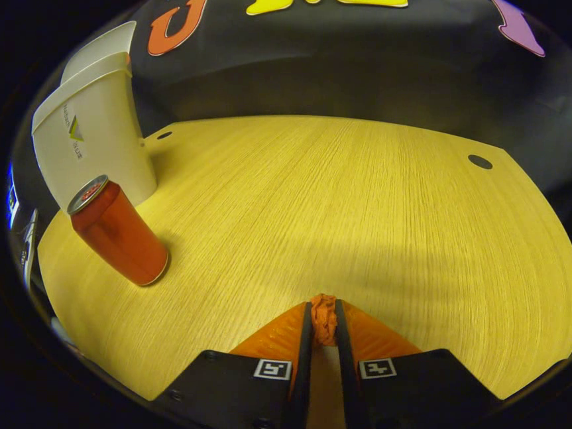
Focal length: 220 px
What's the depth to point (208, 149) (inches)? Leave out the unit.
15.9
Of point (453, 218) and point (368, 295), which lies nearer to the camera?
point (368, 295)
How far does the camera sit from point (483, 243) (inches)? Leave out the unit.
6.3
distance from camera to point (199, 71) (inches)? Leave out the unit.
16.9
